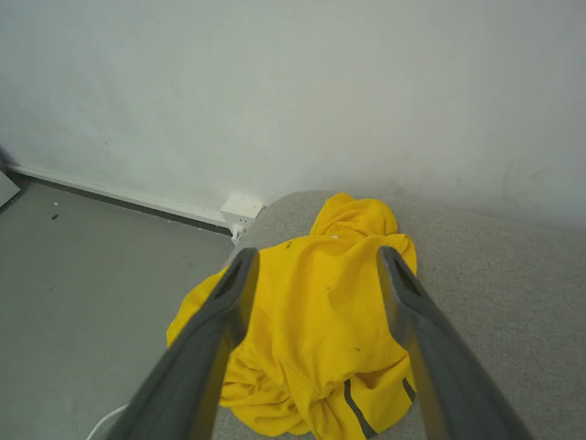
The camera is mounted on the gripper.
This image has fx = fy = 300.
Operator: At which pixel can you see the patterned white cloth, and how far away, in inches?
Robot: There isn't a patterned white cloth in this view.
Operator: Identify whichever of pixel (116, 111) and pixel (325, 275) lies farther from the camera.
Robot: Measured from the camera, the farther of pixel (116, 111) and pixel (325, 275) is pixel (116, 111).
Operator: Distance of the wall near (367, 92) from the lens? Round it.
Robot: The distance from the camera to the wall near (367, 92) is 15 in.
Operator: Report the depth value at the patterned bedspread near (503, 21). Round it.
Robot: I can't find the patterned bedspread in this picture.
